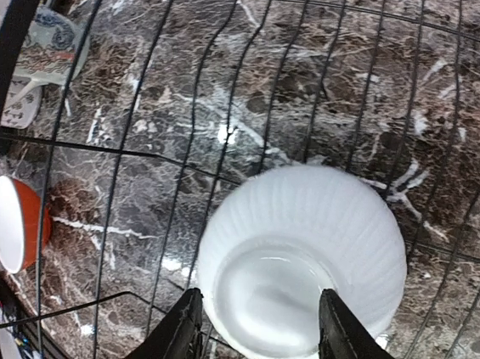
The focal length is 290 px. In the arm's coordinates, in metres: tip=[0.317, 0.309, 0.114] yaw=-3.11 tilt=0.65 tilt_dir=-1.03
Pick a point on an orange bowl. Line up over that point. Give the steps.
Orange bowl: pixel (17, 201)
Spot straight below the gripper: (268, 295)
Offset right in the picture: about -0.288 m
Offset up in the picture: about 0.021 m
Picture right, in the arm's axes = (cos(yaw), sin(yaw)) = (cos(-3.11), sin(-3.11)) = (-1.000, -0.032)
Picture up, in the arm's axes = (-sin(yaw), cos(yaw)) = (0.032, -1.000)
Move = offset right * picture right + offset up * picture up = -0.288 * (-1.000, -0.032) + 0.021 * (0.032, -1.000) = (0.289, -0.012) m
Target = tip + move = (0.317, 0.309) + (0.289, -0.012) = (0.606, 0.297) m
Distance to move = sqrt(0.289^2 + (-0.012)^2) = 0.289 m
Lined up already (within 0.02 m)? 0.289 >= 0.02, so no
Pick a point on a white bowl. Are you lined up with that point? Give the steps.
White bowl: pixel (302, 231)
Spot straight below the gripper: (268, 295)
Offset right in the picture: about 0.010 m
Offset up in the picture: about 0.024 m
Picture right, in the arm's axes = (cos(yaw), sin(yaw)) = (cos(-3.11), sin(-3.11)) = (-1.000, -0.032)
Picture up, in the arm's axes = (-sin(yaw), cos(yaw)) = (0.032, -1.000)
Move = offset right * picture right + offset up * picture up = 0.010 * (-1.000, -0.032) + 0.024 * (0.032, -1.000) = (-0.009, -0.024) m
Target = tip + move = (0.317, 0.309) + (-0.009, -0.024) = (0.308, 0.285) m
Distance to move = sqrt((-0.009)^2 + (-0.024)^2) = 0.026 m
Lined up (within 0.02 m)? 0.026 >= 0.02, so no
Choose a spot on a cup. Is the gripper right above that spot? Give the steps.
Cup: pixel (53, 38)
Spot straight below the gripper: (268, 295)
Offset right in the picture: about -0.240 m
Offset up in the picture: about 0.190 m
Picture right, in the arm's axes = (cos(yaw), sin(yaw)) = (cos(-3.11), sin(-3.11)) = (-1.000, -0.032)
Picture up, in the arm's axes = (-sin(yaw), cos(yaw)) = (0.032, -1.000)
Move = offset right * picture right + offset up * picture up = -0.240 * (-1.000, -0.032) + 0.190 * (0.032, -1.000) = (0.246, -0.182) m
Target = tip + move = (0.317, 0.309) + (0.246, -0.182) = (0.563, 0.127) m
Distance to move = sqrt(0.246^2 + (-0.182)^2) = 0.306 m
Lined up (within 0.02 m)? 0.306 >= 0.02, so no
